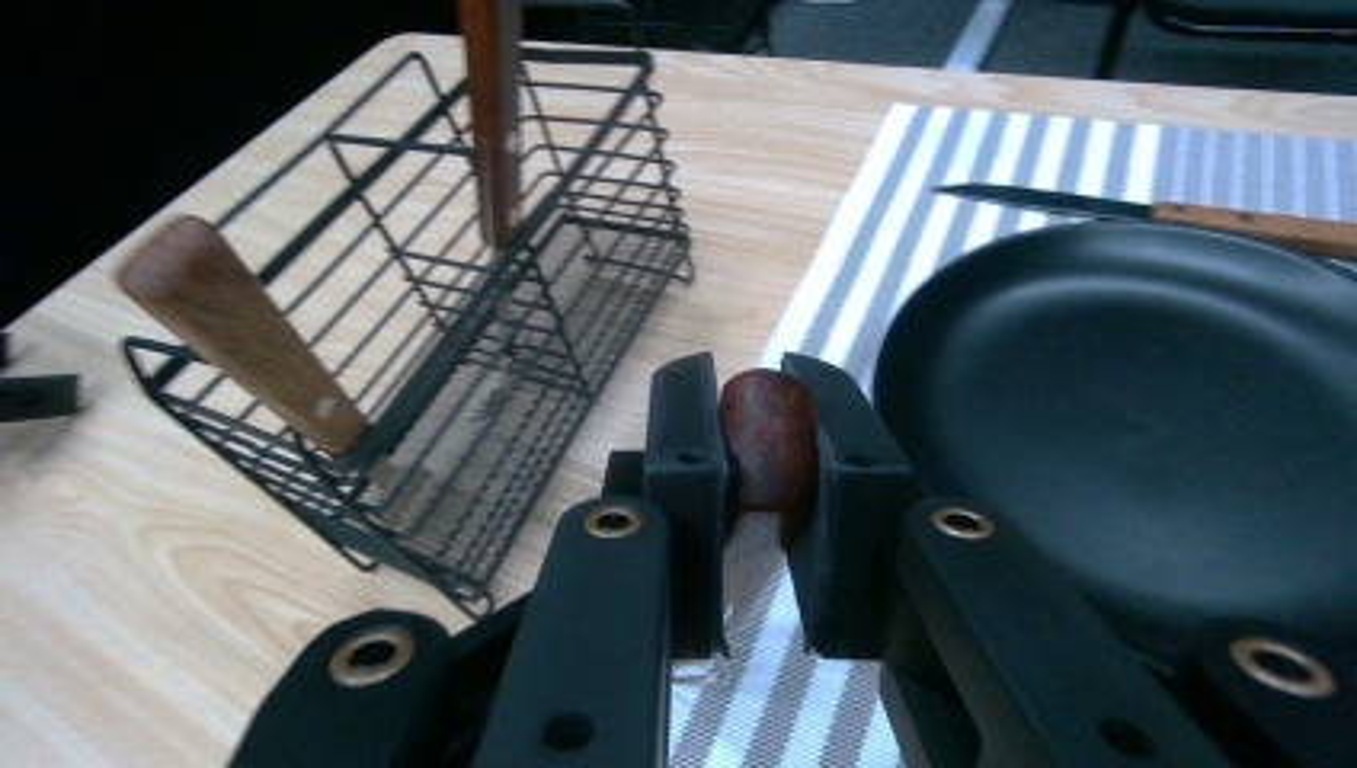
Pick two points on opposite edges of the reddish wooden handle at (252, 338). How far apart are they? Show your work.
Actual span ≈ 1.5 cm
Opposite edges: (221, 370), (280, 311)
Span in the image = √((280 - 221)² + (370 - 311)²) = 83 px
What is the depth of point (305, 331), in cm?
41.0
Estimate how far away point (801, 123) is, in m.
0.455
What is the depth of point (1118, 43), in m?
0.905
